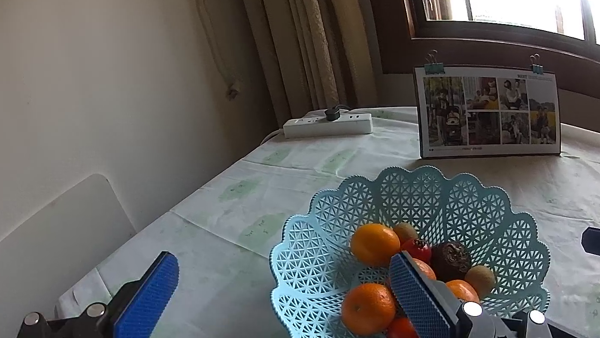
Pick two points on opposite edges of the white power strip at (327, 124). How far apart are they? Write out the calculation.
Real span ≈ 18.8 cm
Edges: (282, 127), (372, 122)
Span in the image = sqrt((372 - 282)^2 + (127 - 122)^2) = 90 px
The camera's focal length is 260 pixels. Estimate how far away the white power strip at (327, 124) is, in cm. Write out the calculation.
Distance from the camera = focal length * real span / span in the image = 260 * 18.8 / 90 = 54.3 cm
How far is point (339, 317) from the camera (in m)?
0.179
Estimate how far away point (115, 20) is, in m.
0.483
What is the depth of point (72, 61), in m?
0.427
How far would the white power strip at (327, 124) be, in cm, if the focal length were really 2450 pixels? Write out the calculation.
Distance from the camera = focal length * real span / span in the image = 2450 * 18.8 / 90 = 511.8 cm
